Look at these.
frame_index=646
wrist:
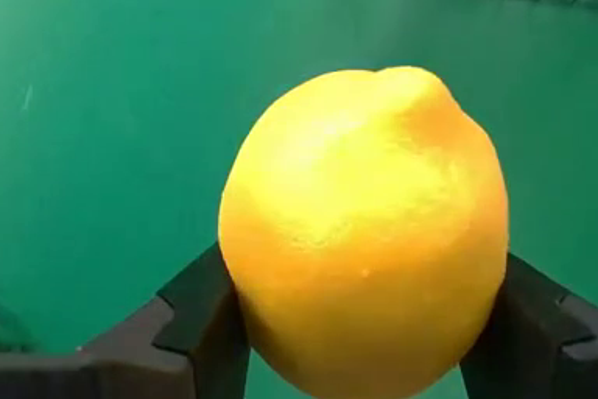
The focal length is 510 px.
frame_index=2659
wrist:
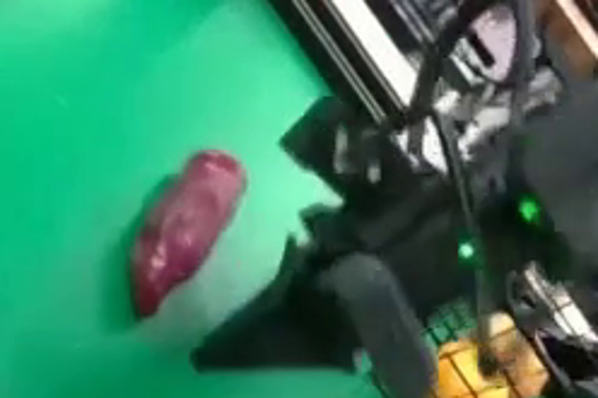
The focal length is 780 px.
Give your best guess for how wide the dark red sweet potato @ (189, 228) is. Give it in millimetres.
Probably around 43 mm.
